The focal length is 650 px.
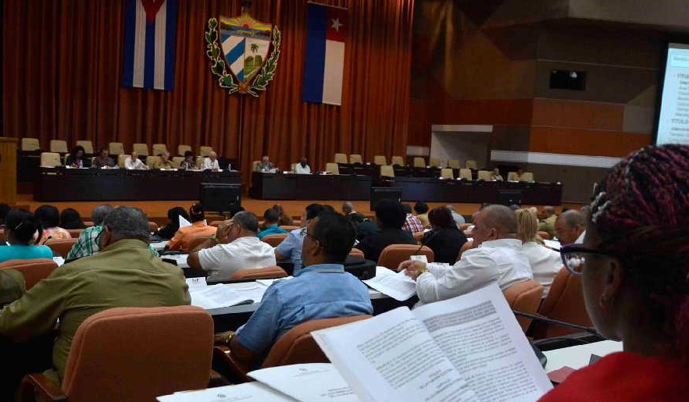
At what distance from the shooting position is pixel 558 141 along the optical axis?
1696 cm

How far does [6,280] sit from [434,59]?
17.7 m

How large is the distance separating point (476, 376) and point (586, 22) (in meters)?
16.6

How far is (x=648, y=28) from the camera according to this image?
53.7 feet

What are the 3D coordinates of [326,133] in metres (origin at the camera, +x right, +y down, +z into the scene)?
(-0.50, -1.84, 17.47)

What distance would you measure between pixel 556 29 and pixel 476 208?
5831 millimetres

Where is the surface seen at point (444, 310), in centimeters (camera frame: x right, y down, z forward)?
(18, 20, 117)

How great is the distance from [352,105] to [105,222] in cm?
1537

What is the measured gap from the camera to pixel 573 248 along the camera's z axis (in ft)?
2.53

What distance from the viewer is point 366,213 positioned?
12.1m

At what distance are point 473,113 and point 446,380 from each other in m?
17.6

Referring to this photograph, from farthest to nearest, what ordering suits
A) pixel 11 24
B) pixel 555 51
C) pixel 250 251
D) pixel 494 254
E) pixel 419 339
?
pixel 555 51
pixel 11 24
pixel 250 251
pixel 494 254
pixel 419 339

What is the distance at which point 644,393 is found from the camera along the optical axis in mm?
670

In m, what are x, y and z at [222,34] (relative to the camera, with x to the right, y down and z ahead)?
(-2.93, -3.99, 15.51)

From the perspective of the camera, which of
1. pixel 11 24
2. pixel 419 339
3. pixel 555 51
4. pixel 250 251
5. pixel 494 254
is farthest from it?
pixel 555 51

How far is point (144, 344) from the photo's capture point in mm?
1990

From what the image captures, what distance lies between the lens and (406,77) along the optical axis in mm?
18393

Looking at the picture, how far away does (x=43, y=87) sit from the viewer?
13.7 metres

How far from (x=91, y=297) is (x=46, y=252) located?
5.56 feet

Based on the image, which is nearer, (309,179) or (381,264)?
(381,264)

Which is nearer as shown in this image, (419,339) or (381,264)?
(419,339)

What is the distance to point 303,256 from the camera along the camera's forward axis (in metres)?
2.62

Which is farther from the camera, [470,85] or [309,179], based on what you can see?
[470,85]
